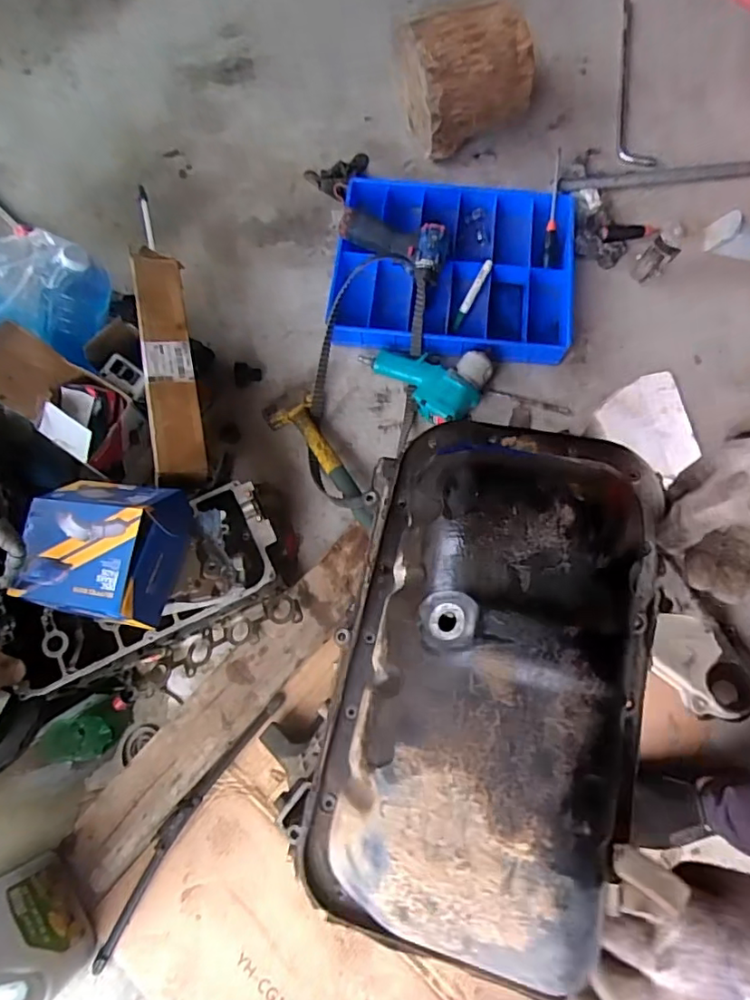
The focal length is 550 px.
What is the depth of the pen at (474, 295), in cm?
103.4
